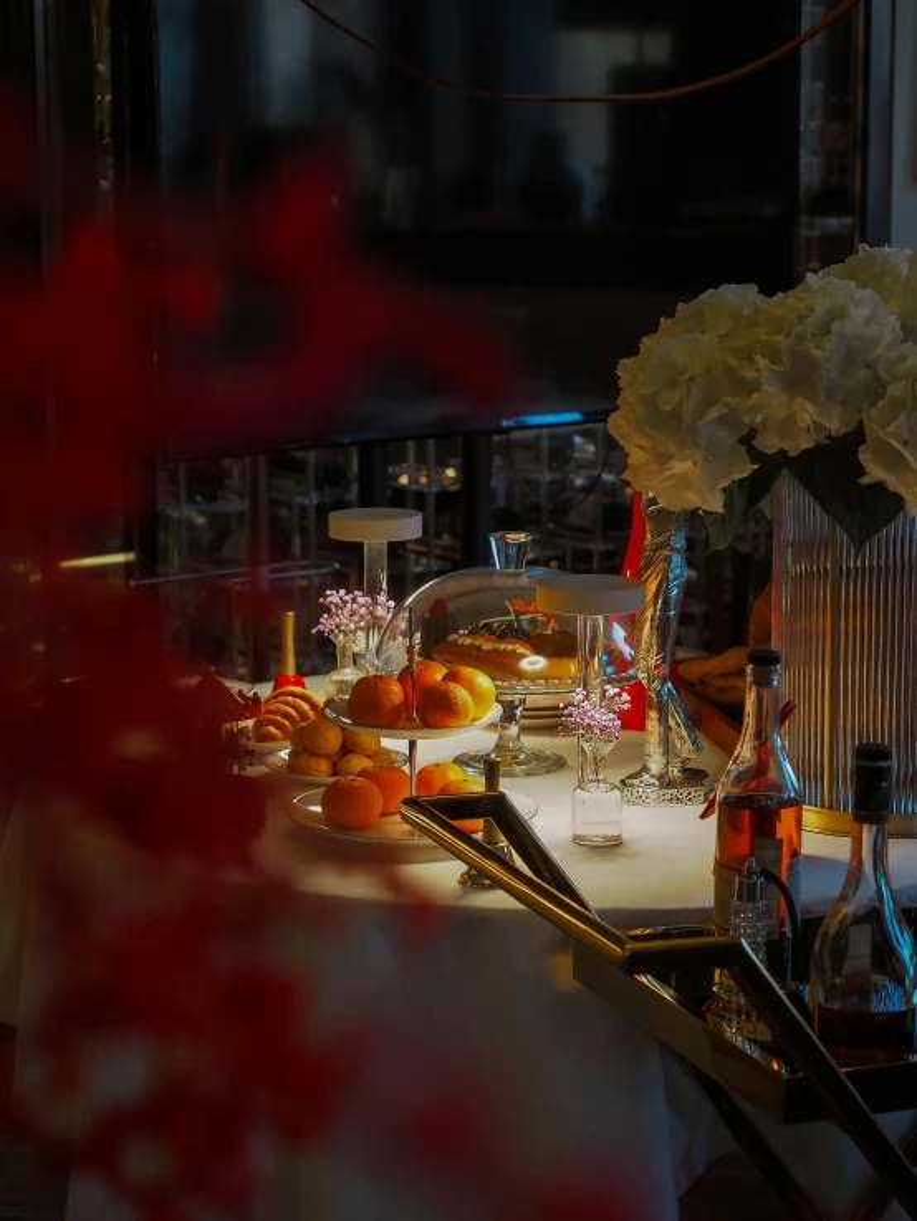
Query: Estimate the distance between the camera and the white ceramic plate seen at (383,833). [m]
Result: 2.61
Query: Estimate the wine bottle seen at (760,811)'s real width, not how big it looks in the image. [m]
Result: 0.08
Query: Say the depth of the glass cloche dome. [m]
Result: 3.06
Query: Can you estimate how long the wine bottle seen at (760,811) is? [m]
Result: 0.30
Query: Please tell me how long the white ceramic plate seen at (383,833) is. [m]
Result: 0.24
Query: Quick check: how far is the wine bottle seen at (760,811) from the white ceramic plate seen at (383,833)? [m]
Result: 0.46
